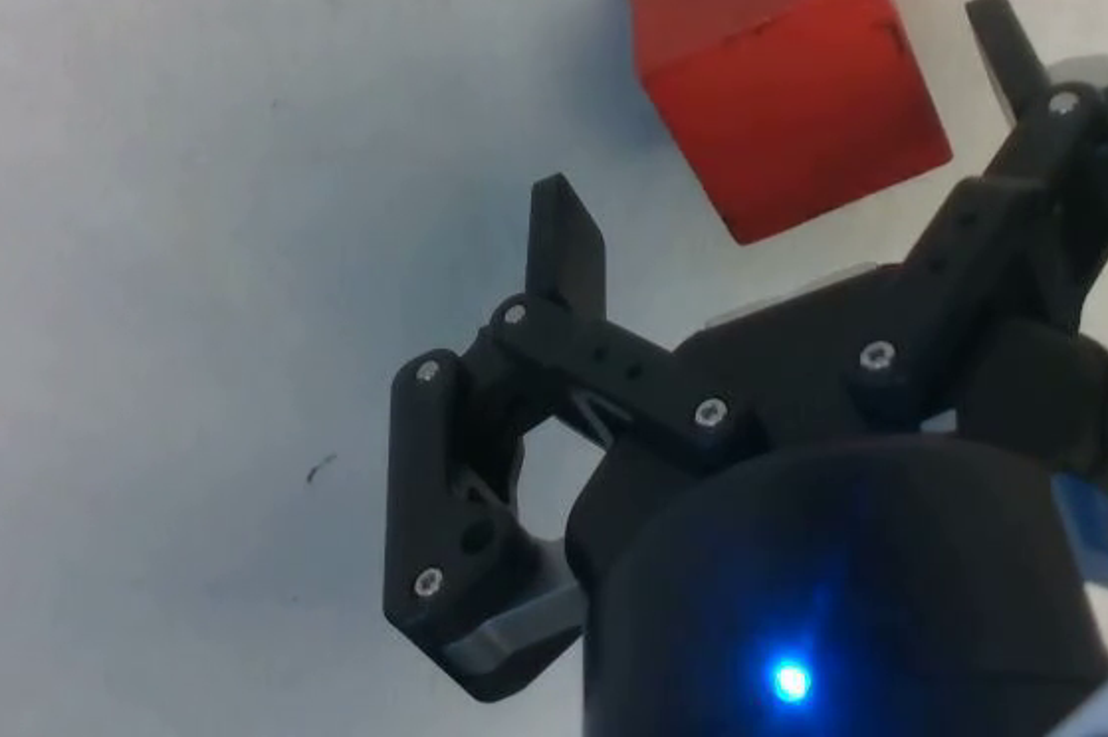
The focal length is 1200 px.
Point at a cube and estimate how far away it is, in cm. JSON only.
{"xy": [787, 44], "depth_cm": 22.2}
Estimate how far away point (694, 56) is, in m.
0.224
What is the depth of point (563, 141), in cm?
29.6
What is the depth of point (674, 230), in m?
0.317
